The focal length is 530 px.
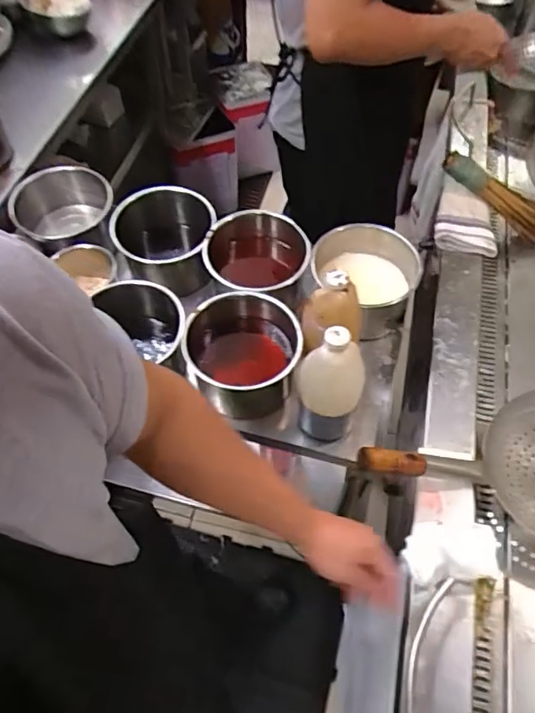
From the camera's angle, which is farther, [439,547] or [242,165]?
[242,165]

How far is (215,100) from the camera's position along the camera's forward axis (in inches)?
79.16

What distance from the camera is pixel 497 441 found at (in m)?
0.855

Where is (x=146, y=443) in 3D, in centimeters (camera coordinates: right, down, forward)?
(-11.6, 8.4, 51.4)

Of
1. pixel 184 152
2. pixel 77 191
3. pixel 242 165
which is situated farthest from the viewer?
pixel 242 165

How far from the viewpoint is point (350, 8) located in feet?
2.580

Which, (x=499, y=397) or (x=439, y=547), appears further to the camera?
(x=499, y=397)

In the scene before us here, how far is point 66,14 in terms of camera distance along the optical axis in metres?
1.202

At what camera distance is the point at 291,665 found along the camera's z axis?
1256 mm

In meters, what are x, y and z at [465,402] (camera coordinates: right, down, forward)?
(0.310, 0.072, 0.839)

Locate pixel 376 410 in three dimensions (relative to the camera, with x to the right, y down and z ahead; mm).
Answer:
(181, 90, 889)

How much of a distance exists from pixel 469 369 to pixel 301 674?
83.2 centimetres

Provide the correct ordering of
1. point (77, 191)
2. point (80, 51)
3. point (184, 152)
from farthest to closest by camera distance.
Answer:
point (184, 152) → point (80, 51) → point (77, 191)

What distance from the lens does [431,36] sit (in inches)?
33.13

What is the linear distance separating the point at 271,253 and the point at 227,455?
0.565 meters

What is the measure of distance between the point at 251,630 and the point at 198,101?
177.2cm

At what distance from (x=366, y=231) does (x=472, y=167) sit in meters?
0.319

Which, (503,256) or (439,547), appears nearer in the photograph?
(439,547)

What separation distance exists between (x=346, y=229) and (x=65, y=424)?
0.752 meters

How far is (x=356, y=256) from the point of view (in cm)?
97.6

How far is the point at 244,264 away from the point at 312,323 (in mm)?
319

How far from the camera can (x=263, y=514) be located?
0.556 meters

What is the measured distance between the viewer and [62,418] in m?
0.274
